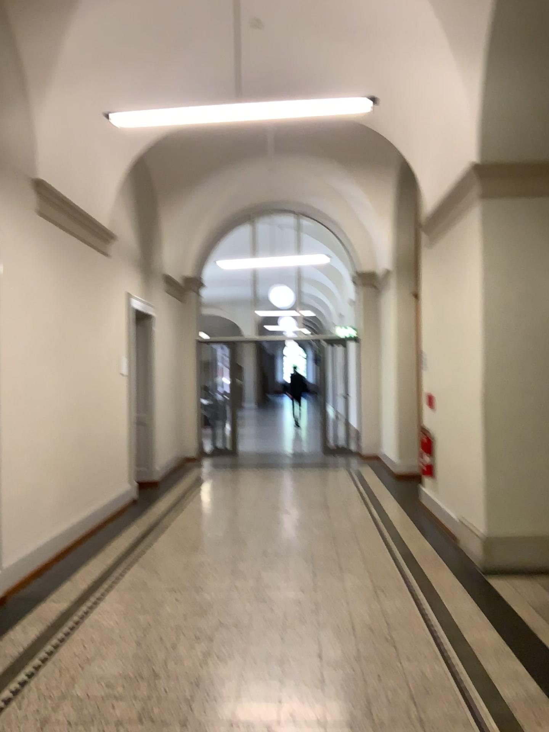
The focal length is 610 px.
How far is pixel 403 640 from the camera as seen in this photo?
3.38 metres

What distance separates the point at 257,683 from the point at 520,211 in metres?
3.74

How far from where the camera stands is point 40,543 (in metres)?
4.59

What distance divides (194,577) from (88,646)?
1.17 m

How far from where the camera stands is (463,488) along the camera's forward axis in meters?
4.99

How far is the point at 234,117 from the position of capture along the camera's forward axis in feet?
11.2

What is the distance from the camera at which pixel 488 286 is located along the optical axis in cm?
459

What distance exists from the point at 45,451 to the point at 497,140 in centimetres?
421

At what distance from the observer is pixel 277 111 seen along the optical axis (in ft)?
11.2

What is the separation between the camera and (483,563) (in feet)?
14.9

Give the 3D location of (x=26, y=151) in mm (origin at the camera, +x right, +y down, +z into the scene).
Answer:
(-1902, -1616, 4668)

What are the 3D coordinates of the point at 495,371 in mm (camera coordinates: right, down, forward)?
(1639, 59, 4590)

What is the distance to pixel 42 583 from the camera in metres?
4.27

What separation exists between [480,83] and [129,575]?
14.6 ft

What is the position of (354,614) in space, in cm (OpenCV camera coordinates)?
(48, 154, 377)

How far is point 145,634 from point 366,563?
75.1 inches

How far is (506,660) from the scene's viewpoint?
312 cm
